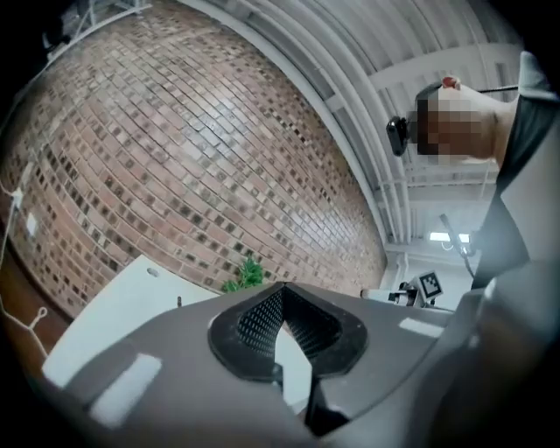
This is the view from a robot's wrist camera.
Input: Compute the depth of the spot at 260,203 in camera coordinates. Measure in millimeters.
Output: approximately 762 mm
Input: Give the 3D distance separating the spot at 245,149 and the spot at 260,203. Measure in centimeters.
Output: approximately 32.7 cm
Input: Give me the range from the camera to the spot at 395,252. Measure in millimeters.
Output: approximately 2394 mm
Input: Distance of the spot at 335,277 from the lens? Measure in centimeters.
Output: approximately 127.7 cm
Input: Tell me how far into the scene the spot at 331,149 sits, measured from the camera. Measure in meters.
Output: approximately 1.151 m
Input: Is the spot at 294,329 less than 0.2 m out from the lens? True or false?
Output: true
